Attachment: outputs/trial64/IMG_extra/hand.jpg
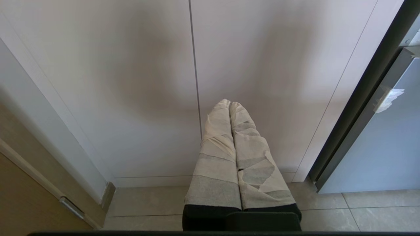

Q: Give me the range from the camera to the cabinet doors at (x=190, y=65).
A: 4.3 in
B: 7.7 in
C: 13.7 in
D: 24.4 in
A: D
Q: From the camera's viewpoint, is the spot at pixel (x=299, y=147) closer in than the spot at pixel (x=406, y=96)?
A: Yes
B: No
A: B
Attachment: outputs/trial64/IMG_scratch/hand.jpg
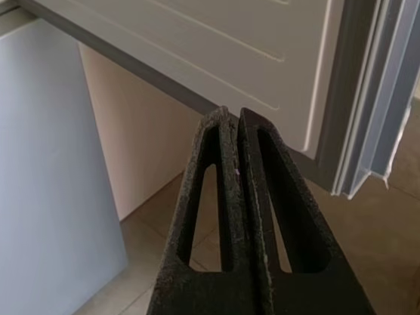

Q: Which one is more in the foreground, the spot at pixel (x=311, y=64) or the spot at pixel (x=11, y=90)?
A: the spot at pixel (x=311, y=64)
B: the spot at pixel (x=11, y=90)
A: A
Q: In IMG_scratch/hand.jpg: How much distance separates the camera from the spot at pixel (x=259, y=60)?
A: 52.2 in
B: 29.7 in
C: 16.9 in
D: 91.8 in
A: C
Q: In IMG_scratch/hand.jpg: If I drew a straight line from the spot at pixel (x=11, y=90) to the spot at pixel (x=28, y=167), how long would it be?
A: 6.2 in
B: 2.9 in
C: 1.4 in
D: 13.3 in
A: A
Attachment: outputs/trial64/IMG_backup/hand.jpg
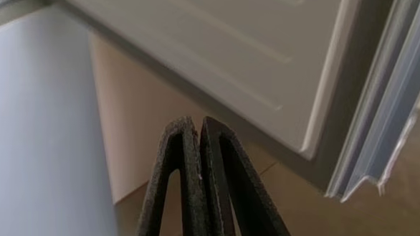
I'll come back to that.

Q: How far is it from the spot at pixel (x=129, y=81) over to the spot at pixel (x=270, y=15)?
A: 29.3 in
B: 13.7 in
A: A
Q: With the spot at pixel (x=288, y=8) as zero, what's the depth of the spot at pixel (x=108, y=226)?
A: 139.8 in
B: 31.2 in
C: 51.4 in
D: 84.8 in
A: B
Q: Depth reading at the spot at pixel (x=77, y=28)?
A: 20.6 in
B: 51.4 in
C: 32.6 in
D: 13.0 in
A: C
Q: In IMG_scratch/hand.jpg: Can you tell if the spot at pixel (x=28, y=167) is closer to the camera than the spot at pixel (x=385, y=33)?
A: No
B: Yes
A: A
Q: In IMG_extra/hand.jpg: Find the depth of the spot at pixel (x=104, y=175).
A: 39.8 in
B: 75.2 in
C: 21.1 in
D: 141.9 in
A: A
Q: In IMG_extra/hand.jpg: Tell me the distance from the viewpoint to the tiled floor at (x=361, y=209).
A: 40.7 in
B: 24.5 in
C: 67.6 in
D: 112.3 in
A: A
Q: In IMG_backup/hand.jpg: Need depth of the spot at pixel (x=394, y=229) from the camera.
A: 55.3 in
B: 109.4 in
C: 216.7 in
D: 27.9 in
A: A
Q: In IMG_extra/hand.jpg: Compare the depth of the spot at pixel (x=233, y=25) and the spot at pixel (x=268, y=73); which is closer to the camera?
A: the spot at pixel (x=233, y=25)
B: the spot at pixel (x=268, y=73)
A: A
